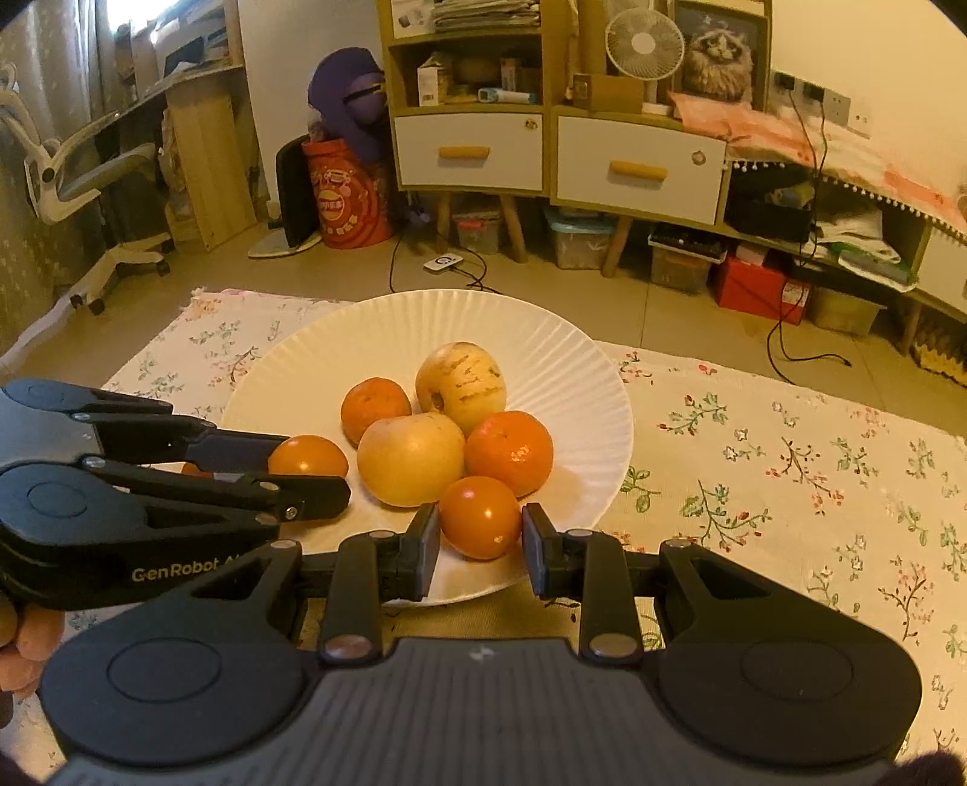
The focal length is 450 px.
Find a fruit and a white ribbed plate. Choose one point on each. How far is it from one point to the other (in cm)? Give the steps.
Fruit: at (408, 459), depth ≈ 18.6 cm
White ribbed plate: at (559, 378), depth ≈ 24.3 cm
Gap in the image plane ≈ 8.3 cm
Depth gap = 24.3 − 18.6 = 5.7 cm
Distance = √(gap in the image plane² + depth gap²) = √(8.3² + 5.7²) = 10.1 cm
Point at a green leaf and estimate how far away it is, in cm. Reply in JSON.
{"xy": [693, 506], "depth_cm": 20.4}
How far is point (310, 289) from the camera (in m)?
1.071
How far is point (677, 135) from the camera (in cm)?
71.5
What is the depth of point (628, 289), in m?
0.988
